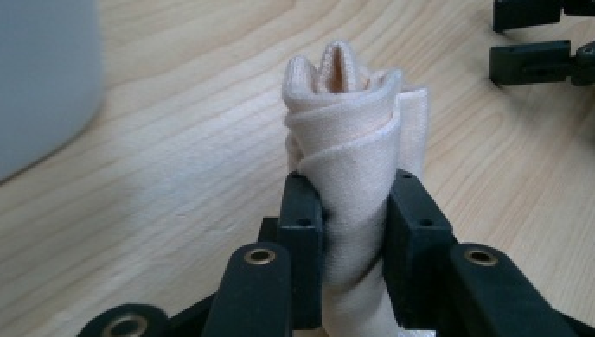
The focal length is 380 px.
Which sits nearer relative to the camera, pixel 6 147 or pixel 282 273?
pixel 282 273

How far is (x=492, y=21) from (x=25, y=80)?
0.911ft

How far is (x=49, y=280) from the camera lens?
111 mm

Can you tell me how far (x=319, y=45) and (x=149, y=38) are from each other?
0.265 ft

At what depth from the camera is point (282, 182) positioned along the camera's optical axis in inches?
5.88

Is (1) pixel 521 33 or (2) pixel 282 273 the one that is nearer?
(2) pixel 282 273

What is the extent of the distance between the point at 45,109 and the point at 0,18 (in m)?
0.035

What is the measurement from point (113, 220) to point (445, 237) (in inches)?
4.05

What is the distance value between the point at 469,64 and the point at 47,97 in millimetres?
218

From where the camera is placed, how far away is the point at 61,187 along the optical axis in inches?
4.87

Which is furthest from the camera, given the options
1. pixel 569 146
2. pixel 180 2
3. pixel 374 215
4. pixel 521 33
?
pixel 521 33

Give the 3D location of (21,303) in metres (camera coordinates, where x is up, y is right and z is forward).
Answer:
(-0.038, -0.077, 0.106)

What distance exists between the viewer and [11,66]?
0.286 ft

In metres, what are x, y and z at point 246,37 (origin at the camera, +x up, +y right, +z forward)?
(0.063, -0.024, 0.181)

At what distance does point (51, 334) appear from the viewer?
10.5 cm

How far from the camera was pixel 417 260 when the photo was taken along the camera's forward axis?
7.3cm

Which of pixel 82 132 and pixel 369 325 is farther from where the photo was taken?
pixel 82 132

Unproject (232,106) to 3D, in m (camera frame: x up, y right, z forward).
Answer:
(0.026, -0.027, 0.160)

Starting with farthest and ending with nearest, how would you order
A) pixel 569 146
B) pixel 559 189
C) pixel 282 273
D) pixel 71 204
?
pixel 569 146 > pixel 559 189 > pixel 71 204 > pixel 282 273

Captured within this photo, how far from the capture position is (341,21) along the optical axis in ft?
0.687

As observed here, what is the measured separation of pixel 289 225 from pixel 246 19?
0.469 ft

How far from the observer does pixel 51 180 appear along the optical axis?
0.407 ft

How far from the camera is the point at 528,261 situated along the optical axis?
0.552 ft
